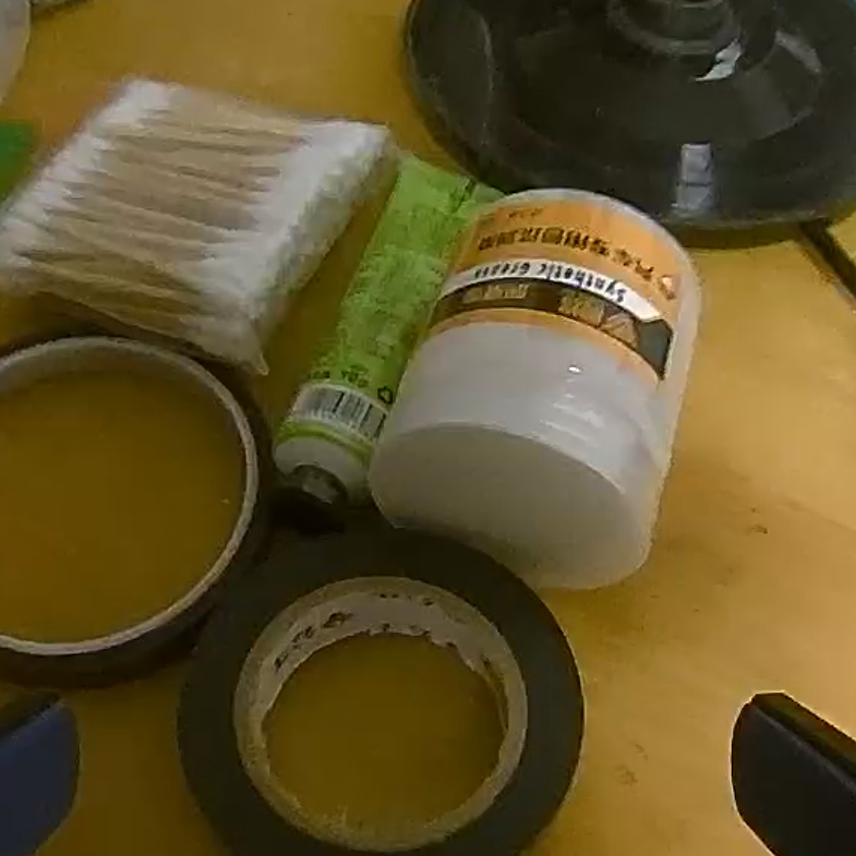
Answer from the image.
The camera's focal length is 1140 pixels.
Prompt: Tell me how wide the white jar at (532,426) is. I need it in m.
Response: 0.047 meters wide.

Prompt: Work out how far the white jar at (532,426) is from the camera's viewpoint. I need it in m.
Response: Roughly 0.186 meters from the viewpoint.

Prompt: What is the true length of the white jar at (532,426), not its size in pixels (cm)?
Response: Probably 6.9 centimeters.

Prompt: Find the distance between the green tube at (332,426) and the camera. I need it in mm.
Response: Maybe 217 millimeters.

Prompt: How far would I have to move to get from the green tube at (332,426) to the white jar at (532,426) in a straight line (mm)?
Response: Roughly 46 millimeters.

